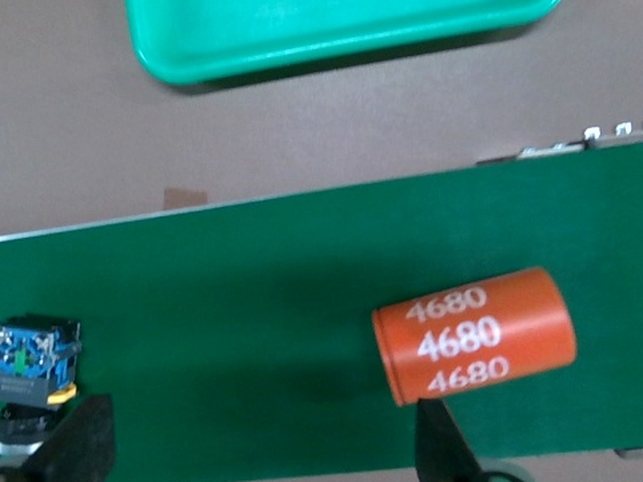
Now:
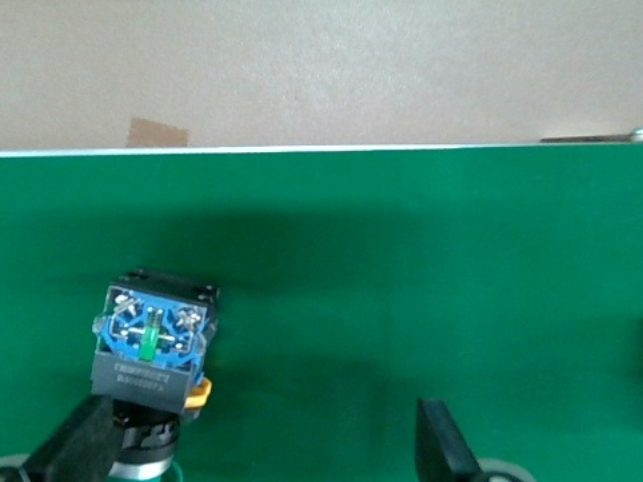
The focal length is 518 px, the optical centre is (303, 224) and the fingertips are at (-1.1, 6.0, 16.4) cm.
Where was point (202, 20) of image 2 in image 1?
[207, 111]
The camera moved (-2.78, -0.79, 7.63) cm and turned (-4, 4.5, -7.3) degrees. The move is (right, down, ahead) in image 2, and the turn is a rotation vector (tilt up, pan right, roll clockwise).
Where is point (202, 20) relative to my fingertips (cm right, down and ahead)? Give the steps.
Same point in image 1: (207, 111)
Lens distortion: small
Without the rotation = (207, 111) rotated by (4, -4.5, 7.3) degrees = (180, 56)
Parallax in y = 56 - 20 = 36 px
Pixels from centre = 56 - 224 = -168 px
Depth = (focal length * move down - pixels from centre * move ahead) / parallax = (518 * (-0.79) - (-168) * 7.63) / 36 = (-409.22 - (-1281.84)) / 36 = 872.62 / 36 = 24.2 cm
Right of the camera = (x - centre x) * depth / focal length = (202 - 303) * 24.2 / 518 = -4.7 cm
Down from the camera = (y - centre y) * depth / focal length = (20 - 224) * 24.2 / 518 = -9.5 cm
Offset = (right, down, depth) - fingertips = (-4.7, -9.5, 24.2) - (-1.1, 6.0, 16.4) = (-3.6, -15.5, 7.8) cm
Between the fingers? no
